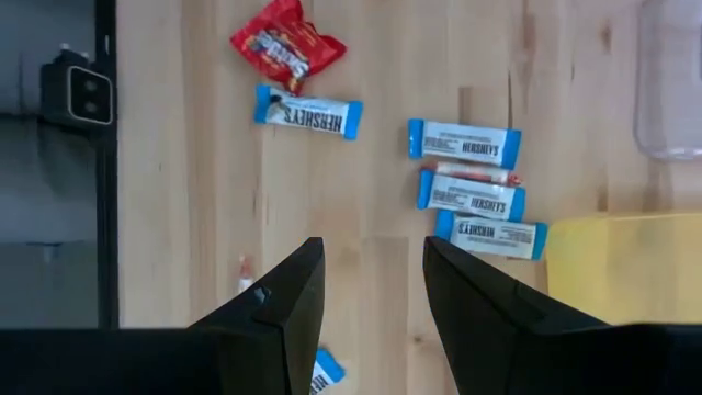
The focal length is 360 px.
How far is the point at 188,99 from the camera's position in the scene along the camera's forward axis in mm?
330

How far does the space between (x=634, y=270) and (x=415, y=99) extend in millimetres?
245

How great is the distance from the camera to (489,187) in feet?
1.000

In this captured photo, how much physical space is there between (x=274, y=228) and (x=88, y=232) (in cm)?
18.0

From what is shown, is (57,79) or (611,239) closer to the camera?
(57,79)

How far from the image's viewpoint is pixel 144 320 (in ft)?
1.104

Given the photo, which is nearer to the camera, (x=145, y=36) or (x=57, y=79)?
(x=57, y=79)

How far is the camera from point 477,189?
0.305 metres

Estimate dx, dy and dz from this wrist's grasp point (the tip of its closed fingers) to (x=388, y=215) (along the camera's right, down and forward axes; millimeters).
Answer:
(25, 0, 213)

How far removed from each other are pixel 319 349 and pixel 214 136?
21.8 centimetres

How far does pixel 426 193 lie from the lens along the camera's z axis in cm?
31.2

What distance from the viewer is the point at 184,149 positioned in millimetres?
331

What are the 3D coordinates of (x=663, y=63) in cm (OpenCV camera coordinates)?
(27.3, -11.5, 30.7)

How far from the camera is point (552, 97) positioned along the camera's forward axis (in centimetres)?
31.3

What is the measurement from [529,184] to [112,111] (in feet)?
1.258

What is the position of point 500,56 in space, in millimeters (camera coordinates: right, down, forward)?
(134, -123, 315)

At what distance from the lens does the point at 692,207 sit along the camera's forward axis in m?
0.308

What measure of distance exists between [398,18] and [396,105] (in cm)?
7.9

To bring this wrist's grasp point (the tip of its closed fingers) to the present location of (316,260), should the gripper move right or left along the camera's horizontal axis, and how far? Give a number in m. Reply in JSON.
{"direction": "left", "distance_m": 0.019}

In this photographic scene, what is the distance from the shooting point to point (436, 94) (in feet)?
1.045

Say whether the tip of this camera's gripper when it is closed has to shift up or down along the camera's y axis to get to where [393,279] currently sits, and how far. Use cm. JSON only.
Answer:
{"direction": "down", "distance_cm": 5.7}

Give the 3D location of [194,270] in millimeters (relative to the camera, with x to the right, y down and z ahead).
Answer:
(-145, 70, 333)

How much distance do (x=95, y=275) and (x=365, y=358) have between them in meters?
0.267

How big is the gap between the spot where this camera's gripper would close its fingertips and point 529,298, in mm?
47
